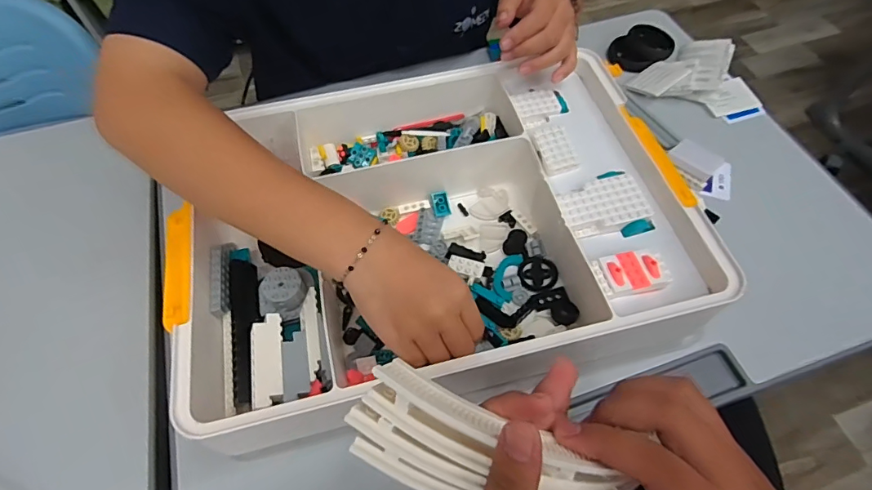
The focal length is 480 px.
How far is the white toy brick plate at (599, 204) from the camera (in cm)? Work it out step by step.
Edges: (562, 215), (643, 191)
Real size ~ 7.5 cm
Size in pixels = sqrt((643 - 562)**2 + (215 - 191)**2) = 84 px
Depth = focal length * real size / size in pixels = 480 * 7.5 / 84 = 42.9 cm
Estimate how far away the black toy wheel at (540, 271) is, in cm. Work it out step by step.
Edges: (516, 273), (559, 273)
Real size ~ 3.9 cm
Size in pixels = 559 - 516 = 43 px
Depth = focal length * real size / size in pixels = 480 * 3.9 / 43 = 43.5 cm
